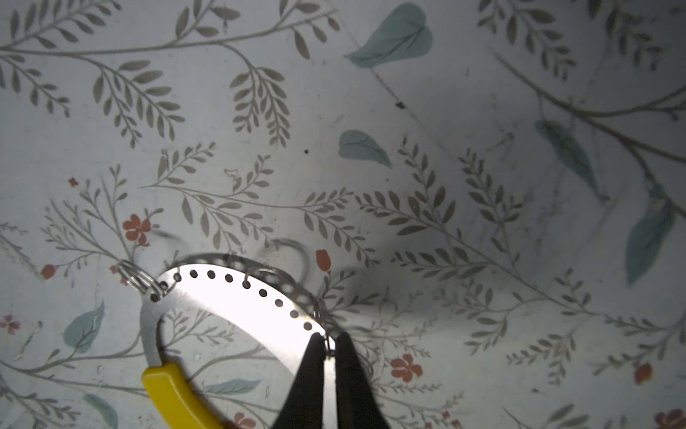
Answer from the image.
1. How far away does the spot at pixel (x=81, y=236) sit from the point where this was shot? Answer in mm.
about 110 millimeters
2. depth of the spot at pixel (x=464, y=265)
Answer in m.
about 0.105 meters
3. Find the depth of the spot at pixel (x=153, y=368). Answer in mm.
about 118 millimeters
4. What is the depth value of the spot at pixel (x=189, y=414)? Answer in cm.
about 11.9 centimeters
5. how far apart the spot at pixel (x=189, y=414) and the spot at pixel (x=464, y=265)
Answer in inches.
about 5.8 inches
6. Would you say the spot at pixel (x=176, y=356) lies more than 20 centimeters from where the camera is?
no
